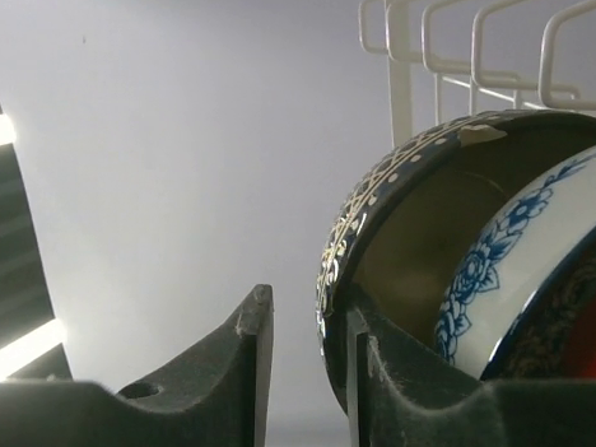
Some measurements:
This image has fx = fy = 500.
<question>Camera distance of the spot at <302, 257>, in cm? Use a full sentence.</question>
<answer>Measured from the camera, the spot at <302, 257> is 65cm away.</answer>
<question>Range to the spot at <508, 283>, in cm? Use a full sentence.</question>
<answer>From where the picture was taken, the spot at <508, 283> is about 9cm away.</answer>
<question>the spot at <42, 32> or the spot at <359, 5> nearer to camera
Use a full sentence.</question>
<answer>Of the two, the spot at <42, 32> and the spot at <359, 5>, the one nearest the camera is the spot at <359, 5>.</answer>
